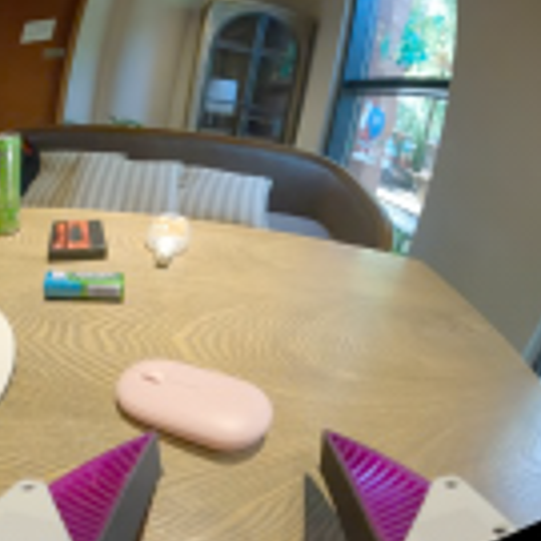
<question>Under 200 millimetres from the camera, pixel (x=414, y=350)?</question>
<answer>no</answer>
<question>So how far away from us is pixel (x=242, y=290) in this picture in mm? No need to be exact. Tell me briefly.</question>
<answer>406 millimetres from the camera.</answer>
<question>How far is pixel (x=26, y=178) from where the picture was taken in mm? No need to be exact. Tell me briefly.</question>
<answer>Maybe 1146 millimetres.</answer>
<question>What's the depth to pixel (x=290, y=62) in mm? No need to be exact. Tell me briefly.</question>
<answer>Roughly 2364 millimetres.</answer>
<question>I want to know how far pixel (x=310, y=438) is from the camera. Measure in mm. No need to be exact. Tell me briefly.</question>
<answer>224 millimetres, roughly.</answer>
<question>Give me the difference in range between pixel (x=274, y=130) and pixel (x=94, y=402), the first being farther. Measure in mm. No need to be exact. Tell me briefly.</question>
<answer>Around 2397 millimetres, I think.</answer>
